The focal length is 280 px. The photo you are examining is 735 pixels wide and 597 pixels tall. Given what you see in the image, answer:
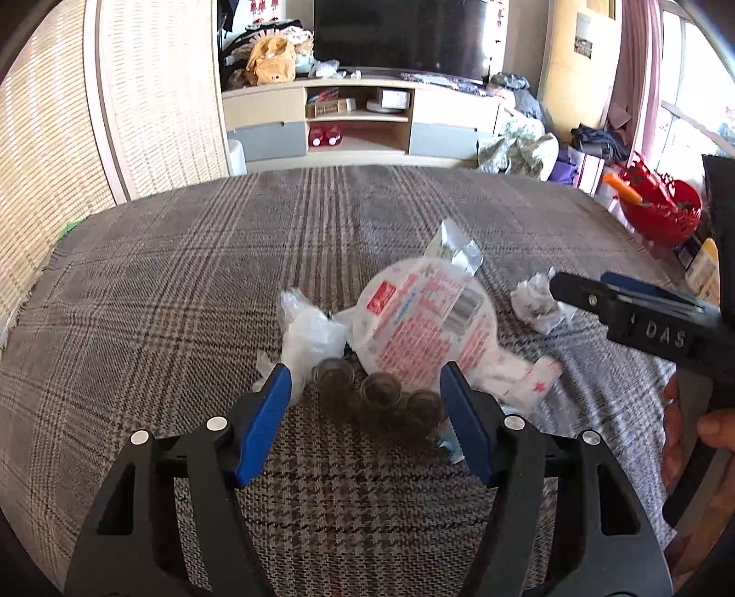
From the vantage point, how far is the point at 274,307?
190 millimetres

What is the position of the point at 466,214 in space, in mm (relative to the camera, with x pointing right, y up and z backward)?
(107, 90, -290)

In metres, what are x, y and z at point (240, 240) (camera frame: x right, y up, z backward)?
(-0.120, 0.052, -0.243)

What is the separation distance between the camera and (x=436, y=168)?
0.382 m

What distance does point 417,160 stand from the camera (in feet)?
4.328

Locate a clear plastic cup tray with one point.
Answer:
[377, 391]

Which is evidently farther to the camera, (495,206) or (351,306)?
(495,206)

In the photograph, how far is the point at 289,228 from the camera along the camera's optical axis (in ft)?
0.846

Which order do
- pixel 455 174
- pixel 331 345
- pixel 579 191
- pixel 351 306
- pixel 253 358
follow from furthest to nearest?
1. pixel 579 191
2. pixel 455 174
3. pixel 351 306
4. pixel 253 358
5. pixel 331 345

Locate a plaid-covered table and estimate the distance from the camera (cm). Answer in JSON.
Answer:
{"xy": [184, 276], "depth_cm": 20.9}

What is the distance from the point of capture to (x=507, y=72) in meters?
1.243

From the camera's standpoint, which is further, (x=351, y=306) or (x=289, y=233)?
(x=289, y=233)

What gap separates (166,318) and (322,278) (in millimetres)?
129

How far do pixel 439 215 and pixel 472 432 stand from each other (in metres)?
0.248

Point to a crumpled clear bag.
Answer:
[308, 331]

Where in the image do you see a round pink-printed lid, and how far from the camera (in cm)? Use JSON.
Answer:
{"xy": [423, 322], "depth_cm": 12.9}

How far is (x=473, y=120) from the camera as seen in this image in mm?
1154

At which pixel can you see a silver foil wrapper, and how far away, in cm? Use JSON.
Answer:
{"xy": [453, 248], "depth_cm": 18.4}

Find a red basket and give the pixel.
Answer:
[657,207]

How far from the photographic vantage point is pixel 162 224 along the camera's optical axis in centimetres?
26.8

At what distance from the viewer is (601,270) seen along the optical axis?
9.58 inches

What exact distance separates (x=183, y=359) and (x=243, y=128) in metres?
1.331

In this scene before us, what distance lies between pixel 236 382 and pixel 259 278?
8.9 cm
